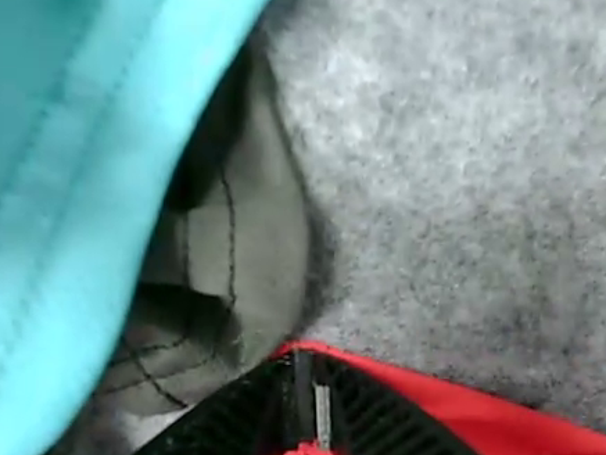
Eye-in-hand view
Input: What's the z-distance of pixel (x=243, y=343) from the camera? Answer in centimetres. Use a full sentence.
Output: Measured from the camera, pixel (x=243, y=343) is 13.0 cm away.
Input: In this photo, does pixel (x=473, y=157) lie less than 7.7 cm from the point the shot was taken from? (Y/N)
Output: N
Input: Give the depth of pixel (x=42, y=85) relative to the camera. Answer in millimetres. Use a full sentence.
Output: The depth of pixel (x=42, y=85) is 111 mm.
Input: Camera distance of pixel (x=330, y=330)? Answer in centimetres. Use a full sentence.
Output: The range from the camera to pixel (x=330, y=330) is 14.3 cm.
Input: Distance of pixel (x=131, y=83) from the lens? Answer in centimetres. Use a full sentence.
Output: Along the camera's viewing axis, pixel (x=131, y=83) is 11.5 cm out.
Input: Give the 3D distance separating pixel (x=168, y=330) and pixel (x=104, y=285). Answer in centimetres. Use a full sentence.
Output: The distance separating pixel (x=168, y=330) and pixel (x=104, y=285) is roughly 2.5 cm.
